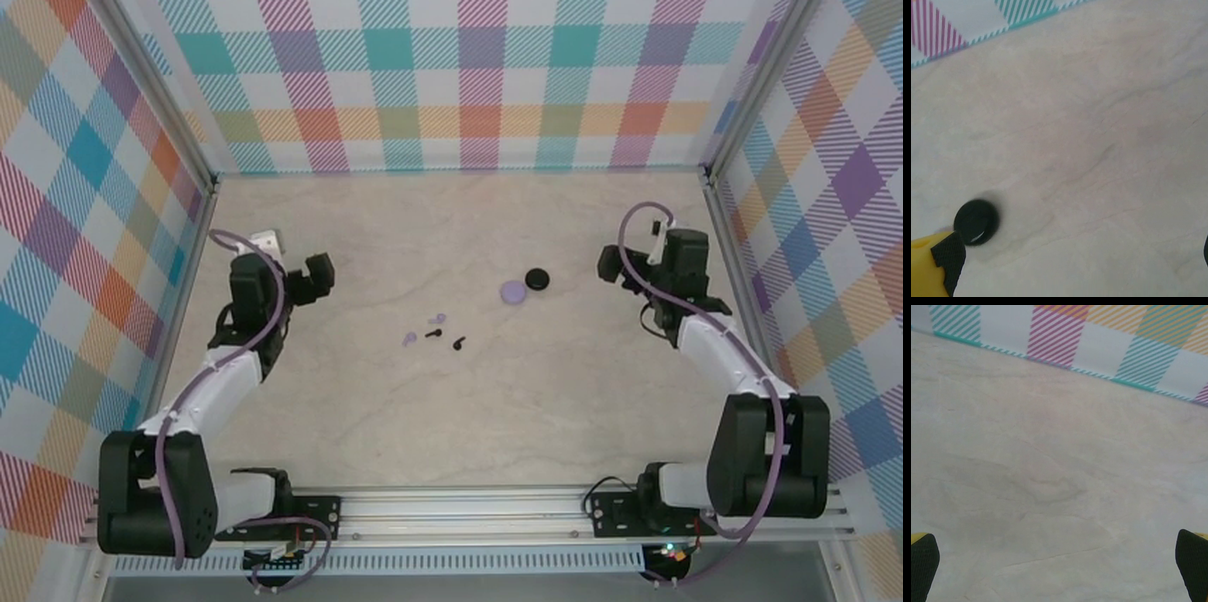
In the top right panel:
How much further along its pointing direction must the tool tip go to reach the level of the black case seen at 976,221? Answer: 12.4 centimeters
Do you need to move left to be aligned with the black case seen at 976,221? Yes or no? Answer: yes
